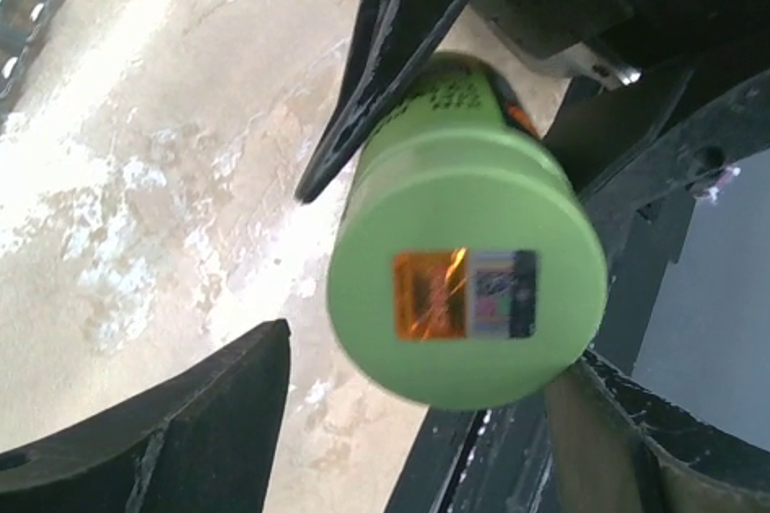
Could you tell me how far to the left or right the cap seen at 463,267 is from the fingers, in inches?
right by 0.4 inches
